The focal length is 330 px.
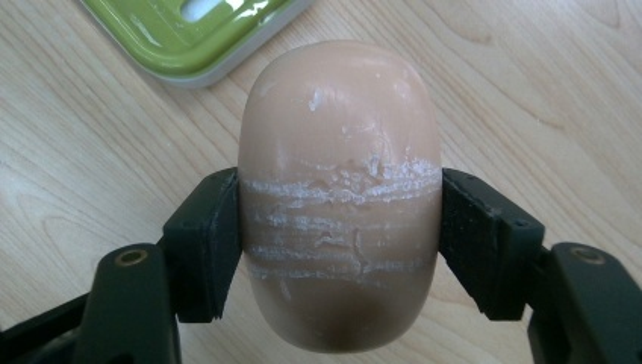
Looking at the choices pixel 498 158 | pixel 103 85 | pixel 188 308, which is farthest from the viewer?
pixel 498 158

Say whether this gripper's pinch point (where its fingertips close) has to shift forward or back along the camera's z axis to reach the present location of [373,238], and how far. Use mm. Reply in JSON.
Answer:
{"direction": "back", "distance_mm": 38}

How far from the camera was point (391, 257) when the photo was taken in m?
0.076

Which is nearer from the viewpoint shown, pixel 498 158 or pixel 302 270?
pixel 302 270

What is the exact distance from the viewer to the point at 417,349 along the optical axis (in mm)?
182

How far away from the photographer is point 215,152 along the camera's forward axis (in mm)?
162

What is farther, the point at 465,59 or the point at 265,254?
the point at 465,59

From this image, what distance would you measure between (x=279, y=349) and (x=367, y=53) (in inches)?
6.19

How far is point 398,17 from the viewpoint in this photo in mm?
166

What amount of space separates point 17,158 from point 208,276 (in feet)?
0.493

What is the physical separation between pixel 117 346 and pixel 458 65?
0.181m

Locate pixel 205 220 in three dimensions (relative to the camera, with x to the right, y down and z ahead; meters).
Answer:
(-0.023, 0.008, 0.066)

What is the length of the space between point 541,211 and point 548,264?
0.463 feet

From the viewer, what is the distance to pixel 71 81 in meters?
0.153

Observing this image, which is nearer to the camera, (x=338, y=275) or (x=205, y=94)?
(x=338, y=275)

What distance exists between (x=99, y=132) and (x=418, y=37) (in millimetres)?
164

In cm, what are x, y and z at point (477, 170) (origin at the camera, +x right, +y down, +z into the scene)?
(8.5, -0.6, 17.7)

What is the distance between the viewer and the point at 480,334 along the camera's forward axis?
0.609 feet

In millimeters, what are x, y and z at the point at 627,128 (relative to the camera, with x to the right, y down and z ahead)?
(172, -30, 184)

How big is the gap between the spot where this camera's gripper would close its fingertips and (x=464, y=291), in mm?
114

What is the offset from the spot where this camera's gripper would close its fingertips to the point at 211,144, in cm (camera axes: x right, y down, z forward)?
(-6.2, -2.5, 4.9)

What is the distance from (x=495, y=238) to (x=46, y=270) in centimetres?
19.5

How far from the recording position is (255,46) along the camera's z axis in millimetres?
142

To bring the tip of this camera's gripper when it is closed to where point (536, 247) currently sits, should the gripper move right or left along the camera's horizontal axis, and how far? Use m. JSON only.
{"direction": "right", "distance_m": 0.036}

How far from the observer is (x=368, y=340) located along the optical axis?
0.270 feet

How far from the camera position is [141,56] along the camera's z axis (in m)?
0.125

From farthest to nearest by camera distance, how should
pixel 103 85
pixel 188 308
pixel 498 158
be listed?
pixel 498 158 > pixel 103 85 > pixel 188 308
